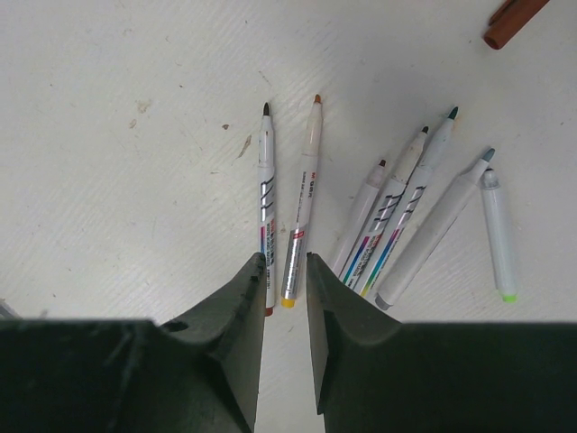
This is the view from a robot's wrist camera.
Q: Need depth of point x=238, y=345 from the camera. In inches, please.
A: Depth: 2.7 inches.
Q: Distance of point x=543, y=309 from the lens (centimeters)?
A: Point x=543, y=309 sits about 21.4 centimeters away.
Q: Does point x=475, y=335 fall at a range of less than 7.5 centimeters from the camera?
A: Yes.
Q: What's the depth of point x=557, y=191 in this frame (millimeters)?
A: Depth: 193 millimeters.
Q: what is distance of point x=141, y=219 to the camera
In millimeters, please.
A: The camera is 237 millimeters from point x=141, y=219.
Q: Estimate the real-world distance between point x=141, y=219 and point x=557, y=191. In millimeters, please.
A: approx 253 millimeters
